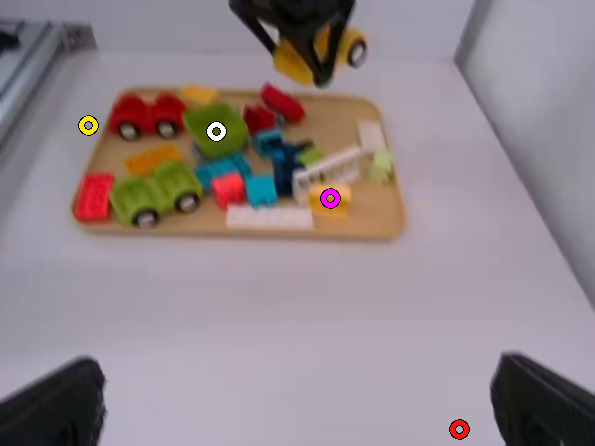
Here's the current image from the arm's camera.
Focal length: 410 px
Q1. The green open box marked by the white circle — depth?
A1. 52.9 centimetres

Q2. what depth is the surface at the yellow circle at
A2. 56.1 centimetres

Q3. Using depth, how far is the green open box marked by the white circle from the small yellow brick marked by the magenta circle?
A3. 17.7 centimetres

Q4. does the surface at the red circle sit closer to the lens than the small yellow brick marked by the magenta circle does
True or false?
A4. true

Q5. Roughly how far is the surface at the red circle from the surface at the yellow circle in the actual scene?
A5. 56.7 centimetres

